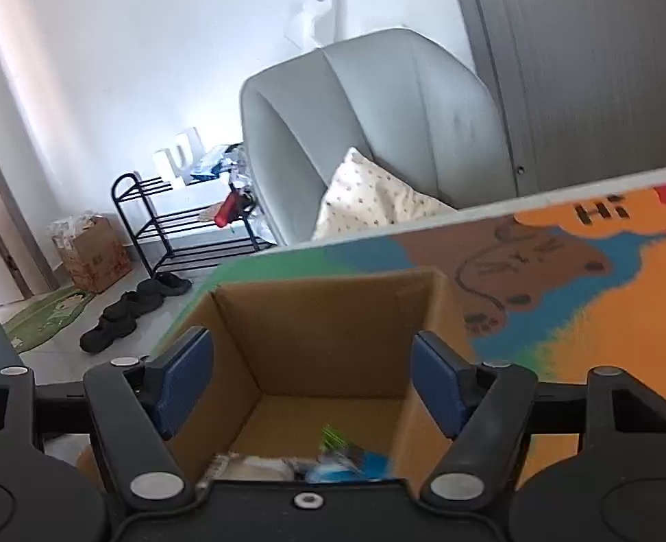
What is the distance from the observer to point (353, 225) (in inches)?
33.44

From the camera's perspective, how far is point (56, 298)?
2.499 m

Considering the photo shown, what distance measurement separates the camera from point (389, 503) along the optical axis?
58 mm

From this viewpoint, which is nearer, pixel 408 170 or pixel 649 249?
pixel 649 249

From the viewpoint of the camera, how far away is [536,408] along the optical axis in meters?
0.088

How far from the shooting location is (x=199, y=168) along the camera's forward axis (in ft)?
6.543

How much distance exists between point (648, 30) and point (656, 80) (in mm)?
199

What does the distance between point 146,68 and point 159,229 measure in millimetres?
787

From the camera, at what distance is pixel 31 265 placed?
2.512 metres

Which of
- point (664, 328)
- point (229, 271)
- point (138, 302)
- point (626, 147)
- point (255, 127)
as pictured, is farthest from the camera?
point (138, 302)

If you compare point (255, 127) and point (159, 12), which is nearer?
point (255, 127)

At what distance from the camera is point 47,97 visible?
2174 millimetres

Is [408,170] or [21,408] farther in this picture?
[408,170]

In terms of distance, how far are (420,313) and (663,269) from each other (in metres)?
0.229

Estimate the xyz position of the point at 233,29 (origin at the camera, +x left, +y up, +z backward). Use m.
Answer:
(0.389, 0.943, -1.828)

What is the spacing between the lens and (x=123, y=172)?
2315mm

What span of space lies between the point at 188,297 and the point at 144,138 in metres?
0.761

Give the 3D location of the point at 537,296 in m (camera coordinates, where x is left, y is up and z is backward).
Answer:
(-0.162, -0.023, -0.384)

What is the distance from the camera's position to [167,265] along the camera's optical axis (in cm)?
241.6

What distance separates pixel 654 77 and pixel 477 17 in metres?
0.743

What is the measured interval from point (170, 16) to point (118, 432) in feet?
7.092

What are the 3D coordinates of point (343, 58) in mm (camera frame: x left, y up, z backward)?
(-23, 398, -909)

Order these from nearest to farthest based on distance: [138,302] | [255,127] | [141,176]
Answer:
[255,127] → [138,302] → [141,176]
